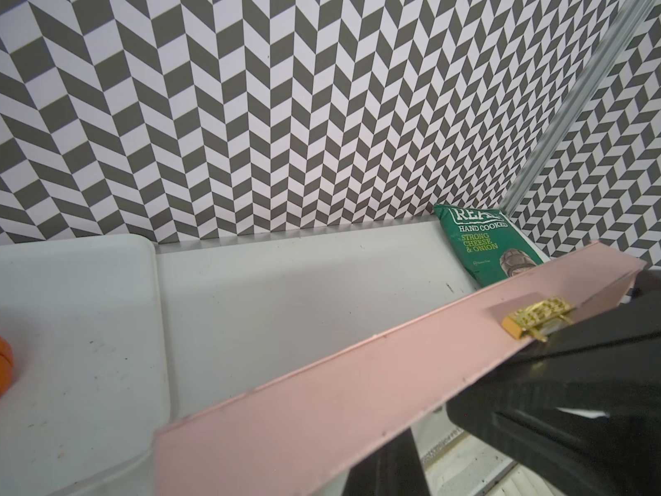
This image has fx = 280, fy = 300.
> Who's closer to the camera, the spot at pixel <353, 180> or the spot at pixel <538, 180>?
the spot at pixel <353, 180>
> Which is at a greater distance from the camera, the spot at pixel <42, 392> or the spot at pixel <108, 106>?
the spot at pixel <108, 106>
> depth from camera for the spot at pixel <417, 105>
42.5 centimetres
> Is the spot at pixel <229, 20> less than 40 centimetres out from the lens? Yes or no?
yes
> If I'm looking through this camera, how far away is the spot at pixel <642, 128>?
45.4 centimetres
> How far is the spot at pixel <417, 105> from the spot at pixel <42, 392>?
52.8 centimetres
